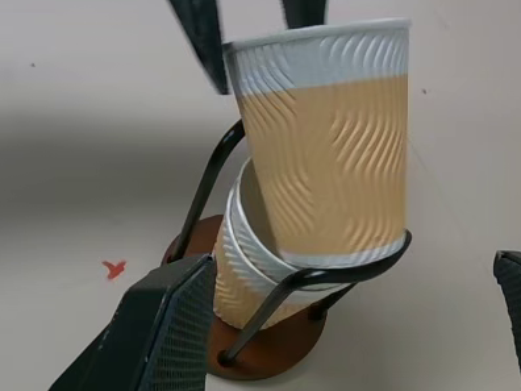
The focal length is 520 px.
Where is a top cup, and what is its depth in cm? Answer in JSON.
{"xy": [321, 90], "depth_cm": 17.6}
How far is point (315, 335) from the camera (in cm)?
30.7
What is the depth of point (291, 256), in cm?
21.2
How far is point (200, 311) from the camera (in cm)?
9.3
